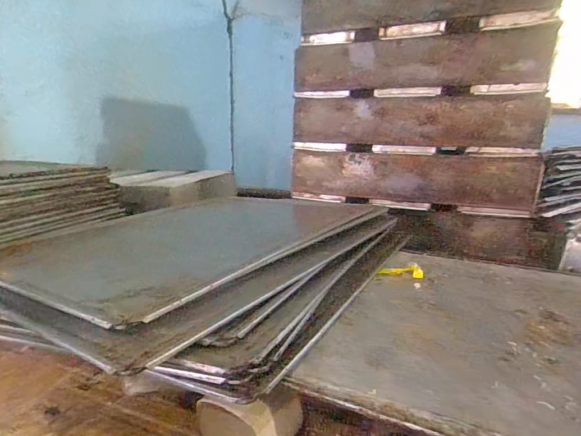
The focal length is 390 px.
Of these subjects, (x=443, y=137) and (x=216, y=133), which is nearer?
(x=443, y=137)

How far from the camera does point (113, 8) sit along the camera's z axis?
1.13m

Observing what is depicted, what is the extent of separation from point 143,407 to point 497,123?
60.6cm

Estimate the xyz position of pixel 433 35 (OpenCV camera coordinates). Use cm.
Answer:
(22.6, -28.9, 63.6)

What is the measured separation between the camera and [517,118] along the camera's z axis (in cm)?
59.5

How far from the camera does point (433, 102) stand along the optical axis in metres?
0.64

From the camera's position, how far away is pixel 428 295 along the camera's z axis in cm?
39.1

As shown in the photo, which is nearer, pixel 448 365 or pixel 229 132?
pixel 448 365

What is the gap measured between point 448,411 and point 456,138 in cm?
48.8

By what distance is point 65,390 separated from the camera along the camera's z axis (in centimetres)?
34.0

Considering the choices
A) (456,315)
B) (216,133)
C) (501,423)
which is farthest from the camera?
(216,133)

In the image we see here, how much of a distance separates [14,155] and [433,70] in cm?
86.7

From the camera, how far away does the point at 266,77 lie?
5.550ft

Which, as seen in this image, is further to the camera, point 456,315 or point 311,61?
point 311,61

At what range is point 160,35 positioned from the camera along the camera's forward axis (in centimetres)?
139.6

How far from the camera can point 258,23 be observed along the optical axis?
165.8 cm

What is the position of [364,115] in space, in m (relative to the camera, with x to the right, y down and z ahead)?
(0.126, -0.175, 0.682)

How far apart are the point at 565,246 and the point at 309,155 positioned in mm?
424

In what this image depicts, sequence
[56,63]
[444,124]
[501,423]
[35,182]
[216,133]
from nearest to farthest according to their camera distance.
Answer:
[501,423]
[35,182]
[444,124]
[56,63]
[216,133]

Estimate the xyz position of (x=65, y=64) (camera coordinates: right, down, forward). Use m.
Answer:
(-0.541, -0.367, 0.937)

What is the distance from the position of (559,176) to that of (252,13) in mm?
1436

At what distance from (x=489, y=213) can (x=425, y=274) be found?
0.866 feet

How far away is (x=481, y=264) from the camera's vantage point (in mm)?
483
